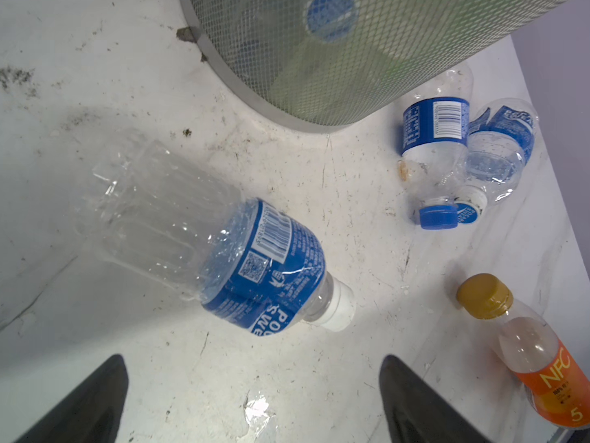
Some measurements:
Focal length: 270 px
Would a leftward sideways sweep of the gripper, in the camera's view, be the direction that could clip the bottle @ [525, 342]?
no

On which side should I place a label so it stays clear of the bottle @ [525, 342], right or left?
left

